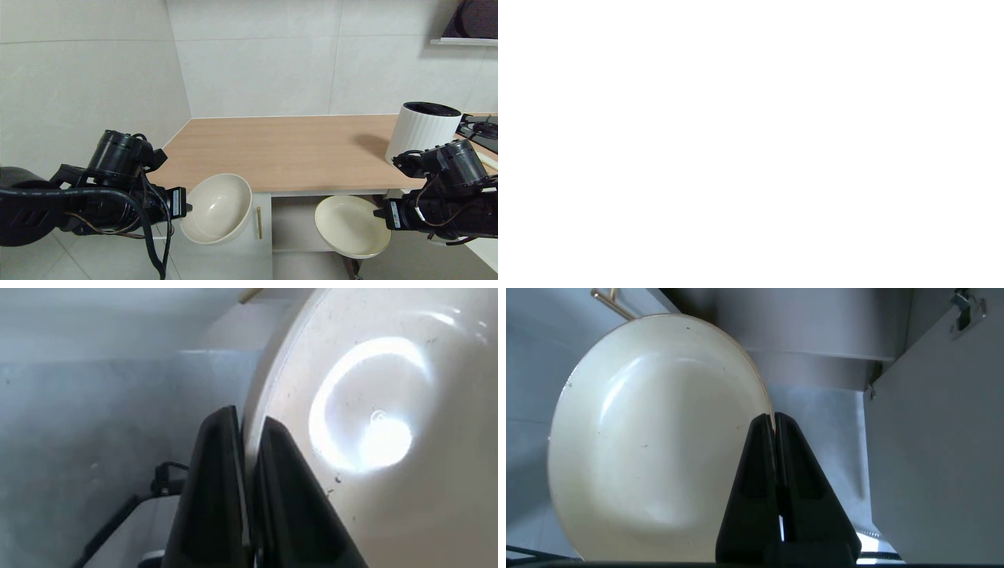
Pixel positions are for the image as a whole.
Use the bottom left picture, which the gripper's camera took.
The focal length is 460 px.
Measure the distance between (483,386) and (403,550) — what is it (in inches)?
2.54

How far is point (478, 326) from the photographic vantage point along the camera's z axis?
16.3 cm

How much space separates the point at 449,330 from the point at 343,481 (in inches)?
2.49

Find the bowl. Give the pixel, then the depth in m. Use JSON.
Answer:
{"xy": [463, 430], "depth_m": 0.171}

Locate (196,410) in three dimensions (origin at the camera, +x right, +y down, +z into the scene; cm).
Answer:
(-11.3, -3.7, 95.2)

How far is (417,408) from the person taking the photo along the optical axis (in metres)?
0.17

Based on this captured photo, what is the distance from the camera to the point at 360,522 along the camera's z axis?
0.17 meters

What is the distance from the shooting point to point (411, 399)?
0.559 feet

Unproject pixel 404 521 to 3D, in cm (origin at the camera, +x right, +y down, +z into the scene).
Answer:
(5.7, 3.4, 17.1)

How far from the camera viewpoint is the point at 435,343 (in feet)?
0.54

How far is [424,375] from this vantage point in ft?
0.55

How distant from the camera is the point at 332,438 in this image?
0.537 ft

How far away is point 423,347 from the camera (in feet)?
0.54
